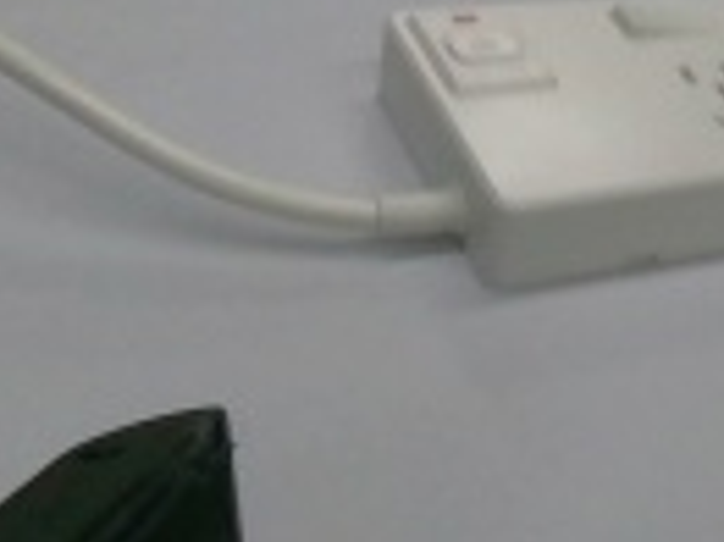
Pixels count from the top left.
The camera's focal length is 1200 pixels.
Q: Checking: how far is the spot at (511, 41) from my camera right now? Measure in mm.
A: Approx. 316 mm
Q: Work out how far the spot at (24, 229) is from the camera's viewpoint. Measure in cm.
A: Approx. 29.5 cm
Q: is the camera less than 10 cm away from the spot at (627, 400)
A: No
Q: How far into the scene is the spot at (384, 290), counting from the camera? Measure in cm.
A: Approx. 28.3 cm
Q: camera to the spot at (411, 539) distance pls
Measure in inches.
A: Approx. 9.0 in
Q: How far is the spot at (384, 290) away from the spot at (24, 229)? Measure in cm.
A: Approx. 8.1 cm
